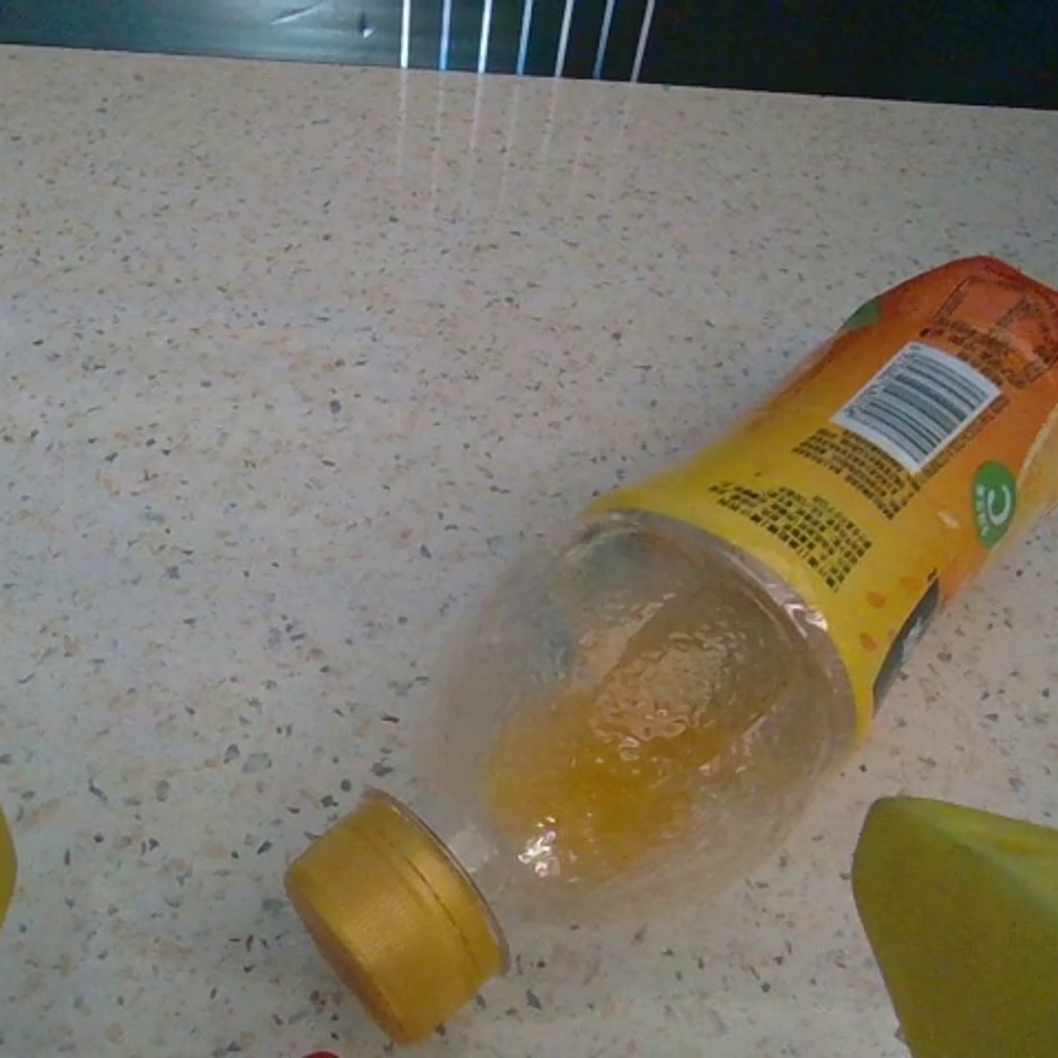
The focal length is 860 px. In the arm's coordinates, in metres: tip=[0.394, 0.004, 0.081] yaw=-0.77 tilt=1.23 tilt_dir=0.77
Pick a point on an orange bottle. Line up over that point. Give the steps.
Orange bottle: pixel (748, 640)
Where the gripper would land: (413, 922)
Offset right in the image ≈ 0.049 m
Offset up in the image ≈ 0.038 m
Image right, in the arm's axes = (cos(yaw), sin(yaw)) = (cos(-0.77), sin(-0.77)) = (0.718, -0.696)
Image up, in the arm's axes = (-sin(yaw), cos(yaw)) = (0.696, 0.718)
Move = offset right * image right + offset up * image up = 0.049 * (0.718, -0.696) + 0.038 * (0.696, 0.718) = (0.062, -0.007) m
Goal = tip + move = (0.394, 0.004) + (0.062, -0.007) = (0.456, -0.003) m
Distance to move = sqrt(0.062^2 + (-0.007)^2) = 0.062 m
Lined up before moving (within 0.02 m)? 0.062 >= 0.02, so no
